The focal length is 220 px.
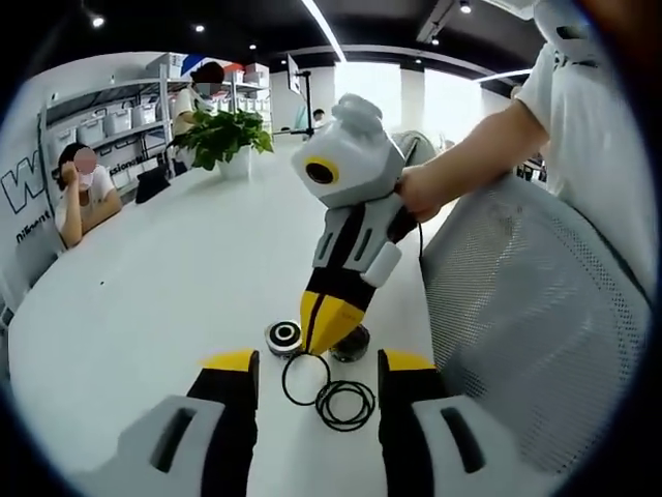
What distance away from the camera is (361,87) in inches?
167.54

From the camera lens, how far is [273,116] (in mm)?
4735

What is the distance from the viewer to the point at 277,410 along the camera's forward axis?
0.156 metres

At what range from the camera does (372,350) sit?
8.24 inches

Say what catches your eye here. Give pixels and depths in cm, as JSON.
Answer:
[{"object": "potted plant", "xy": [222, 135], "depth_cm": 64.1}]

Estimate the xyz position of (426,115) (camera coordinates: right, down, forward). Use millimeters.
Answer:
(2492, -3442, 4280)

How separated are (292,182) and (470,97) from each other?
6.119 meters

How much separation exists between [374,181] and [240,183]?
27.46 inches

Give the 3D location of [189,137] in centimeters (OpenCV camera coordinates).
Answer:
(-52.0, -43.8, 62.4)

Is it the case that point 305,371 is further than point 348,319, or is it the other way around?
point 305,371

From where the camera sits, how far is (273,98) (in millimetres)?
4515

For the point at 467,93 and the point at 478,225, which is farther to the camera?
the point at 467,93

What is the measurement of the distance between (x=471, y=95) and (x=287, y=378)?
6.581m

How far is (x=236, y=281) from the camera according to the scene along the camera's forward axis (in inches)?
11.84

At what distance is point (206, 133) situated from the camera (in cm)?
60.9

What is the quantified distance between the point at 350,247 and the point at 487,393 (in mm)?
207

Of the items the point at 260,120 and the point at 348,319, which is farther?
the point at 260,120

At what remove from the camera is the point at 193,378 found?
17.2 cm
